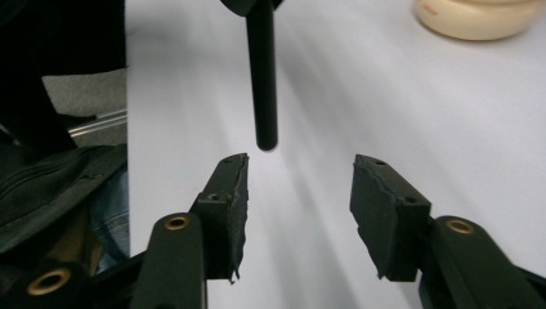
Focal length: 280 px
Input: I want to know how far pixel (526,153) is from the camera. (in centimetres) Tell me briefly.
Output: That's 17.7 centimeters.
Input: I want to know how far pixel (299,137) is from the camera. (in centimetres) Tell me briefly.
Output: Roughly 20.6 centimeters from the viewpoint.
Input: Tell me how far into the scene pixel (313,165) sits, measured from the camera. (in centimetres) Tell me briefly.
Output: Close to 19.0 centimeters.
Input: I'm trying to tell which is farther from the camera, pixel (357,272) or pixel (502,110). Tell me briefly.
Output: Pixel (502,110), by depth.
